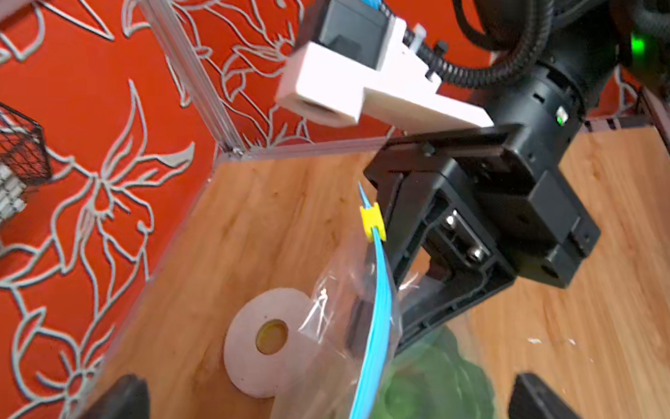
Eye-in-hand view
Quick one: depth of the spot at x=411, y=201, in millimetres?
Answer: 184mm
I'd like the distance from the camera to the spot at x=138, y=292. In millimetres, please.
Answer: 667mm
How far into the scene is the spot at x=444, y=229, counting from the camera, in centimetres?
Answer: 19.2cm
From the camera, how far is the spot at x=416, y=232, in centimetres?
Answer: 18.3cm
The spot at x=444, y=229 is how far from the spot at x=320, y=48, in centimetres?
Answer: 9.4cm
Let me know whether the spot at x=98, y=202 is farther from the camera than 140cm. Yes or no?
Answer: No
